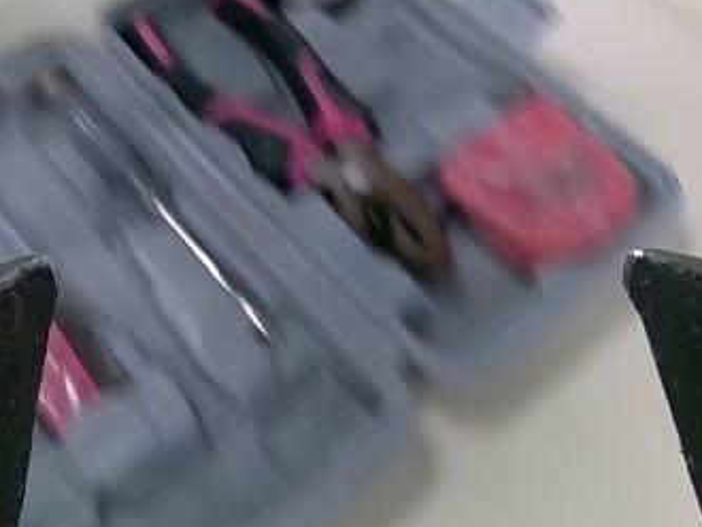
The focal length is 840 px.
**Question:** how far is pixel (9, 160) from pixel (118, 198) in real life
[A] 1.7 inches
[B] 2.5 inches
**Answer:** A

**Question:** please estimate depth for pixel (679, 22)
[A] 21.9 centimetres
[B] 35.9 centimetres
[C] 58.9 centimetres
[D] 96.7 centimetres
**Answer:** B

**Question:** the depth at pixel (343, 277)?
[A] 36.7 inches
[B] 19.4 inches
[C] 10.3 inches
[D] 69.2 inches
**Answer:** C

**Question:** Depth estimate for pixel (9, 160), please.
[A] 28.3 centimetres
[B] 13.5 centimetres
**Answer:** A

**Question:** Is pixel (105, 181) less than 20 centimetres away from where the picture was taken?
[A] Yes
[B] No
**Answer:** B

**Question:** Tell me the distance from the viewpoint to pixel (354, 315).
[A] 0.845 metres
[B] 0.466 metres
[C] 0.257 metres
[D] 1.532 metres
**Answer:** C

